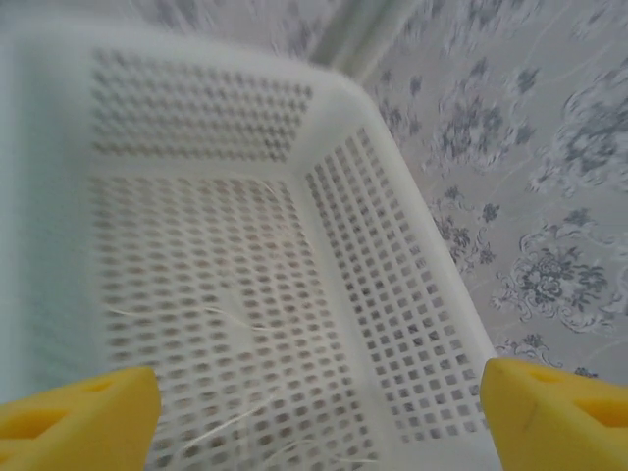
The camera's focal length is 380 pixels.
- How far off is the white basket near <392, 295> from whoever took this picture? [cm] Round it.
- approx. 30 centimetres
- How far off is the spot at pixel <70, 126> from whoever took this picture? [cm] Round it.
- approx. 26 centimetres
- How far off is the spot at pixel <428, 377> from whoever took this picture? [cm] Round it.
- approx. 28 centimetres
